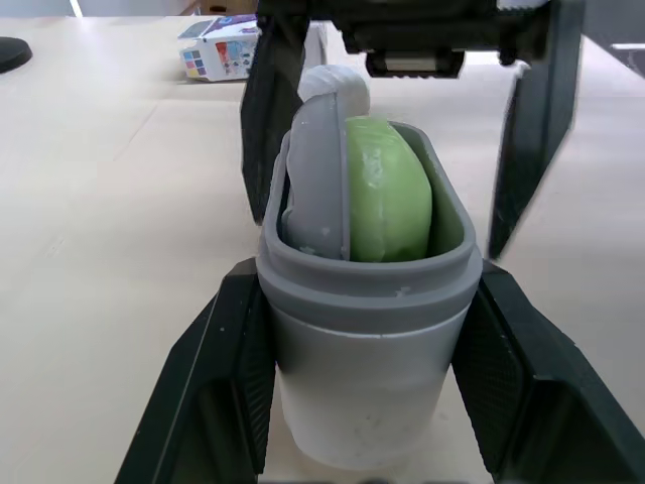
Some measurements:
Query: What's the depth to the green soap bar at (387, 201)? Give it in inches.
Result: 3 inches.
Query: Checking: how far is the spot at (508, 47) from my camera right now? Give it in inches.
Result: 5 inches.
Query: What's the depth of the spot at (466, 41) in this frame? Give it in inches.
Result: 5 inches.
